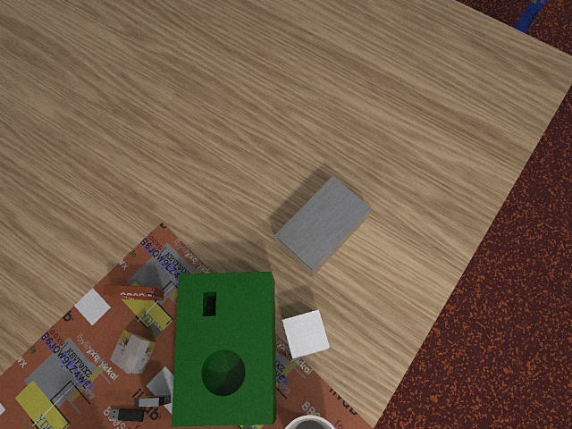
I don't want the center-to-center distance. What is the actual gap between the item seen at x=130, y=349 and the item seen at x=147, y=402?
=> 0.030 m
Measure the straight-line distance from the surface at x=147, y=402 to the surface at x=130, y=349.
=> 0.073 m
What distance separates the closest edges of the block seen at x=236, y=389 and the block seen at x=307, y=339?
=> 0.012 m
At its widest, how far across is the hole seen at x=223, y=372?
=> 0.053 m
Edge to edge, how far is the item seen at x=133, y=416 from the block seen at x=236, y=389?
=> 0.054 m
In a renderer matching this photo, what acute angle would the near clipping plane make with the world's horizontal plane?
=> 18°
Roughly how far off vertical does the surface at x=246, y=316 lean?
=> 90°
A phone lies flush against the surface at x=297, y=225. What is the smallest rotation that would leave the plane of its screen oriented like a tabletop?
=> 0°
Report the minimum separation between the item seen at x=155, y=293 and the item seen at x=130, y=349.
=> 0.042 m
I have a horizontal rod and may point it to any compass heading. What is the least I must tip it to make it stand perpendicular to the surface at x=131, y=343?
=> 41°
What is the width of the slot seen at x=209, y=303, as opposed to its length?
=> 0.016 m
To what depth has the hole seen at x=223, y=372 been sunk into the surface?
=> 0.034 m
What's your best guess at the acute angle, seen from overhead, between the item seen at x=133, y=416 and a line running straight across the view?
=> 3°
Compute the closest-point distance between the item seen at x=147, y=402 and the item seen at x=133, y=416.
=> 0.009 m
